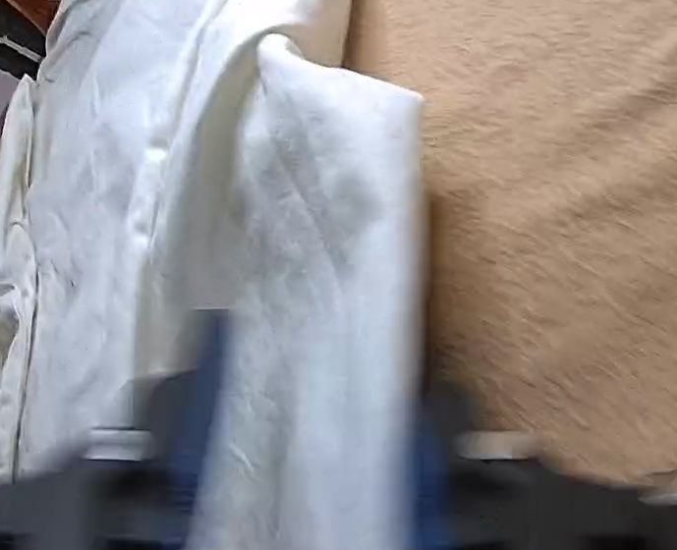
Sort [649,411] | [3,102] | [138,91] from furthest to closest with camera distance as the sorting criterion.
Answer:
[3,102] → [138,91] → [649,411]

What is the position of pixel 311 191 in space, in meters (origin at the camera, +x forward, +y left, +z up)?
(0.125, 0.005, 0.017)

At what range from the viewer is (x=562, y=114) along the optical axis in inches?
4.71

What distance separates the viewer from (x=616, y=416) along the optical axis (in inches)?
3.87

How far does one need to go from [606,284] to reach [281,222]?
0.07 metres

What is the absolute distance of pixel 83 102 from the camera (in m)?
0.31

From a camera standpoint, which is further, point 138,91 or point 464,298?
point 138,91

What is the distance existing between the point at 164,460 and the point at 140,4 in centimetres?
28.6

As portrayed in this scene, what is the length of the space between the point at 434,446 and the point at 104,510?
46 millimetres

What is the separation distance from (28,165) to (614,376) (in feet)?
1.23

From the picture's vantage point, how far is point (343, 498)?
12.1 centimetres

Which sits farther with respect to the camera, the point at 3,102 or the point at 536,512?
the point at 3,102

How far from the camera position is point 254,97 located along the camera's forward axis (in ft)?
0.46

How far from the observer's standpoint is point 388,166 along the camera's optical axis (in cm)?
11.5

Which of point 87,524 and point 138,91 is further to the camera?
point 138,91

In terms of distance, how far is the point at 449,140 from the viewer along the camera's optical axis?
0.459 ft

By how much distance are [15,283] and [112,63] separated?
13.6 cm

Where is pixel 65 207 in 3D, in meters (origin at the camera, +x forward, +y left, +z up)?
(0.291, 0.141, 0.032)

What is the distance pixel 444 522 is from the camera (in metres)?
0.08

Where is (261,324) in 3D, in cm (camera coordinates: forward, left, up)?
(14.5, 1.8, -1.2)

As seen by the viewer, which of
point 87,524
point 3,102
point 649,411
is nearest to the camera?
point 87,524

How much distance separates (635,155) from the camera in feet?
0.35
